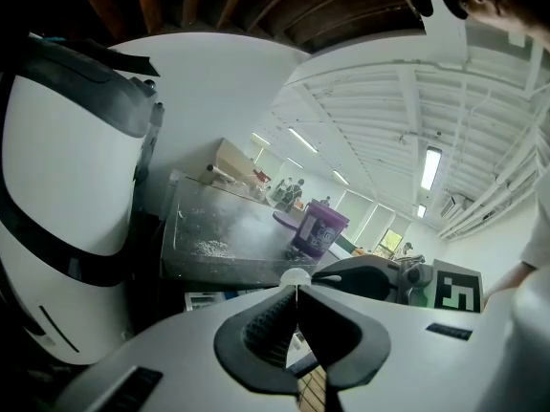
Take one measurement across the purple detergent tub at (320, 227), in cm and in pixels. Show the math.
True span ≈ 13.3 cm
Edge pixels: (301, 221), (334, 240)
Span in pixels = sqrt((334 - 301)^2 + (240 - 221)^2) = 38 px
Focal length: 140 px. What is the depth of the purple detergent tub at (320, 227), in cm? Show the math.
Distance = focal length * true span / span in pixels = 140 * 13.3 / 38 = 49.0 cm
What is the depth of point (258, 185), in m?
1.01
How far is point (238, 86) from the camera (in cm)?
104.5
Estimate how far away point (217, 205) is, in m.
0.43
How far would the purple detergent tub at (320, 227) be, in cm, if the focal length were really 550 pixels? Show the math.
Distance = focal length * true span / span in pixels = 550 * 13.3 / 38 = 192.5 cm
